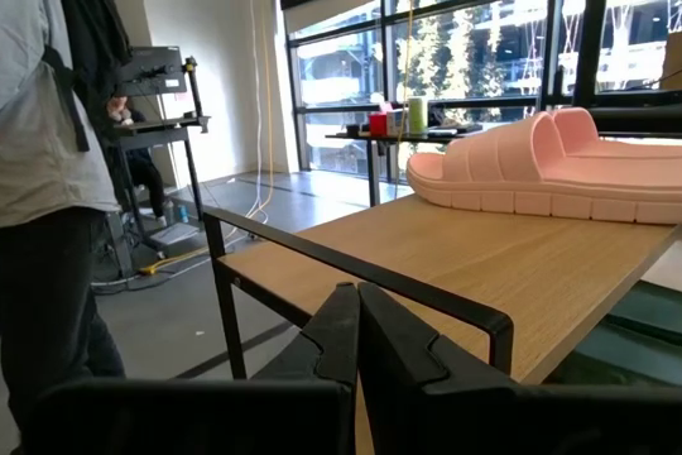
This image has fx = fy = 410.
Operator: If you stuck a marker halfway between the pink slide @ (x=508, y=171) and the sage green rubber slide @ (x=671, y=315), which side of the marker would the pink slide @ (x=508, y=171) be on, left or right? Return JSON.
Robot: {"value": "left"}
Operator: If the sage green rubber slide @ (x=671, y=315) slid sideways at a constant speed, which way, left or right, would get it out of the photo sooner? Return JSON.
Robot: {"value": "right"}
